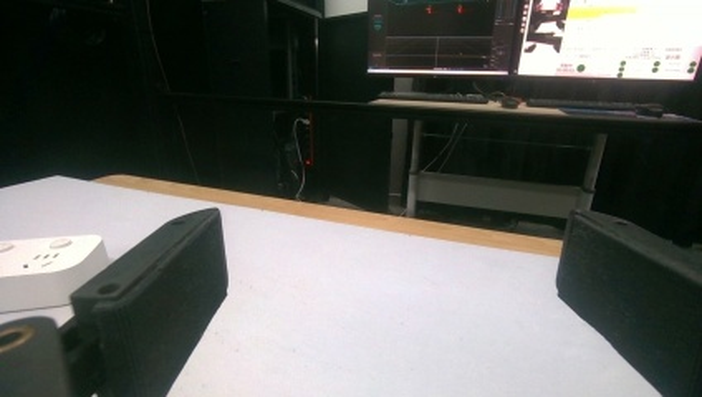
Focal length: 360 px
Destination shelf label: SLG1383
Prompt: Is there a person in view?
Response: No, nobody is visible.

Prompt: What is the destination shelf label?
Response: SLG1383

Prompt: Find the distance between the strip at (45,265) and the camera. Answer in metres. Return JSON.
Response: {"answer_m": 0.28}

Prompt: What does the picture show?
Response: A gripper's two black jaws are over a white-topped table with a white power strip on the left, and a desk with monitors stands in the background.

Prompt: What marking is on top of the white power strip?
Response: Dark socket slots.

